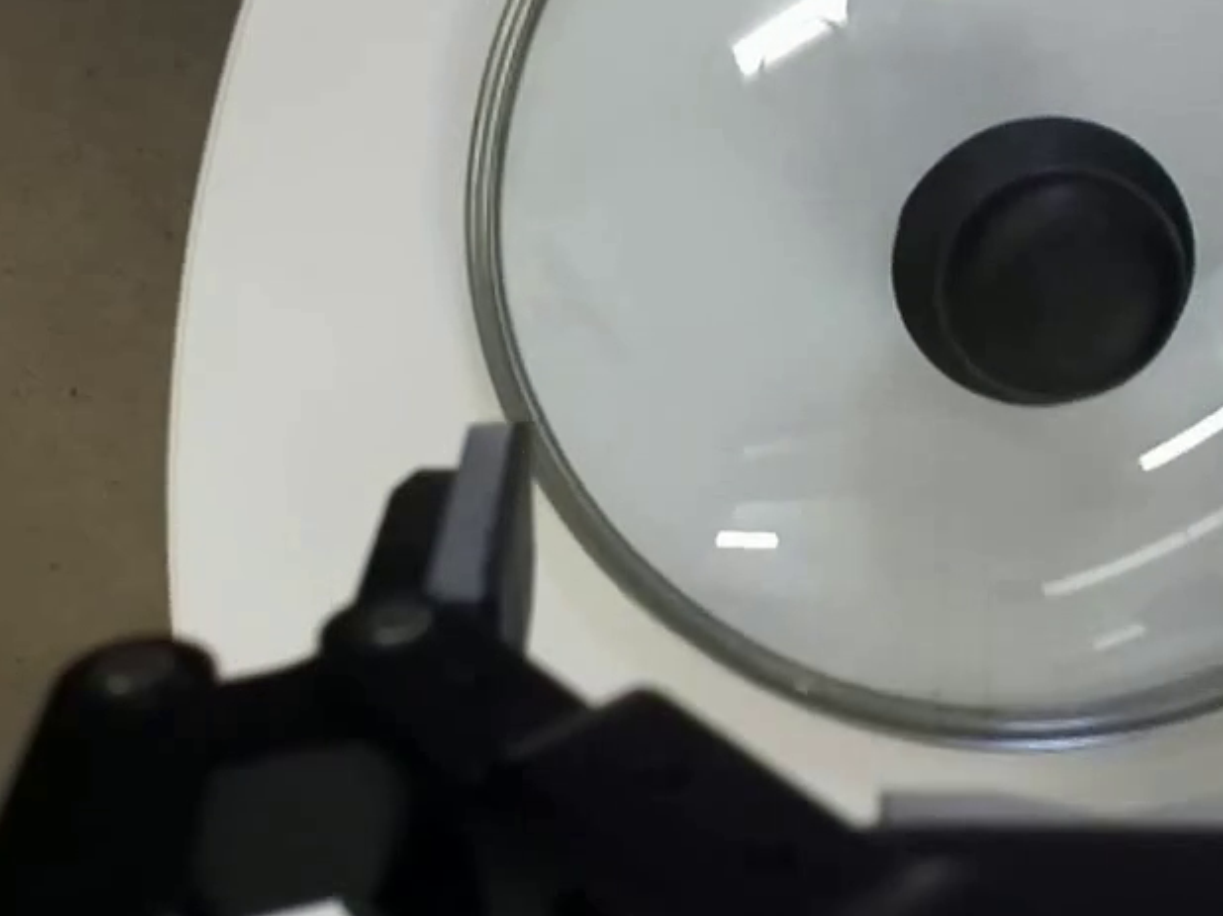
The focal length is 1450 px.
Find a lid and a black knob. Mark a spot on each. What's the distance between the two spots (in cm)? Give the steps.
Lid: pixel (1057, 139), depth ~ 27.6 cm
Black knob: pixel (1039, 228), depth ~ 26.9 cm
Gap across the image ~ 1.8 cm
Depth gap = 27.6 - 26.9 = 0.7 cm
Straight-line distance = sqrt(gap across the image**2 + depth gap**2) = sqrt(1.8**2 + 0.7**2) = 1.9 cm
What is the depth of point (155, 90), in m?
1.136
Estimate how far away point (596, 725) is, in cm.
9.7
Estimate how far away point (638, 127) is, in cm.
34.0
